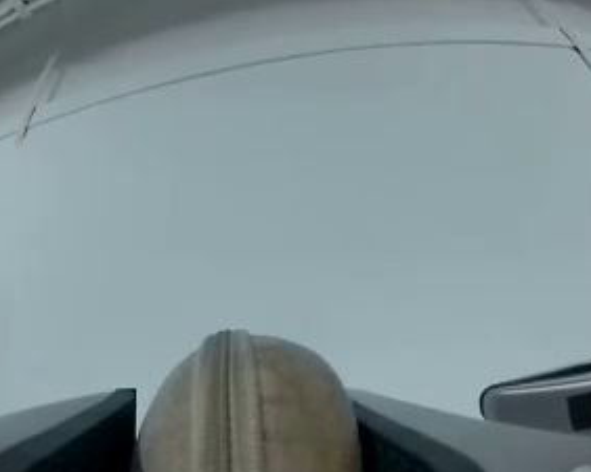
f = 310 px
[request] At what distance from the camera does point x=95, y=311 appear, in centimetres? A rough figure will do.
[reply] 72 cm
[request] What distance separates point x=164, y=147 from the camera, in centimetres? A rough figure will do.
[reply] 94 cm
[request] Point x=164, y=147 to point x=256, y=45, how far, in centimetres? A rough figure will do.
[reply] 56 cm
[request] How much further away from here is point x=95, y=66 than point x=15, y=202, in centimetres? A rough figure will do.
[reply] 33 cm
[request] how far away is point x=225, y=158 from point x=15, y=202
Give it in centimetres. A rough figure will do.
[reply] 86 cm
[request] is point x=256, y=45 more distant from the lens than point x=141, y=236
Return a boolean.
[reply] true
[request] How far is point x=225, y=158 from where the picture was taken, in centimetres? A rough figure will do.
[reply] 90 cm
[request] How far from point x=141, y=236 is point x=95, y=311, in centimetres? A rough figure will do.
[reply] 25 cm
